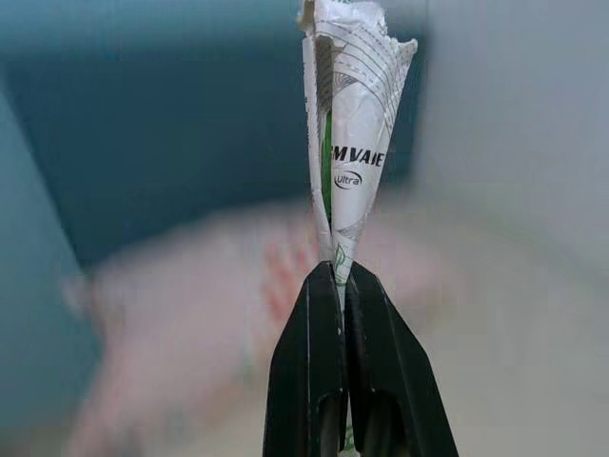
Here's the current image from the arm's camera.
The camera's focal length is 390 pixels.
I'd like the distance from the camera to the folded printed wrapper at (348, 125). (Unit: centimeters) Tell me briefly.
The distance from the camera to the folded printed wrapper at (348, 125) is 9.4 cm.

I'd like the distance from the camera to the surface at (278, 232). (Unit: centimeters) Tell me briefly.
The distance from the camera to the surface at (278, 232) is 84.1 cm.

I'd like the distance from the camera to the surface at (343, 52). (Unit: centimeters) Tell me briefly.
The distance from the camera to the surface at (343, 52) is 9.3 cm.

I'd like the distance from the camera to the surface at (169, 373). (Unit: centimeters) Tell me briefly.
The distance from the camera to the surface at (169, 373) is 60.6 cm.

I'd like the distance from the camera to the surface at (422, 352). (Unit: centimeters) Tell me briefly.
The distance from the camera to the surface at (422, 352) is 7.4 cm.

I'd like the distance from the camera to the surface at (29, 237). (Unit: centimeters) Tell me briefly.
The distance from the camera to the surface at (29, 237) is 86.7 cm.

